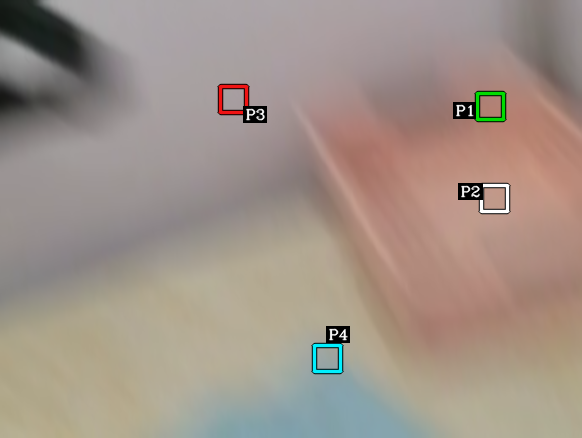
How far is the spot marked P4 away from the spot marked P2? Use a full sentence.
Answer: In the real scene, the spot marked P4 and the spot marked P2 are separated by 0.22 metres, point to point.
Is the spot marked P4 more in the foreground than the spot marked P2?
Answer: Yes.
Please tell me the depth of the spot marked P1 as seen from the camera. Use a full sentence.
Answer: The spot marked P1 sits 0.84 metres from the camera.
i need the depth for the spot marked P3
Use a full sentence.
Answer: Along the camera's viewing axis, the spot marked P3 is 0.81 metres out.
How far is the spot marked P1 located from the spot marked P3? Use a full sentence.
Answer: The distance from the spot marked P1 to the spot marked P3 is 0.25 metres.
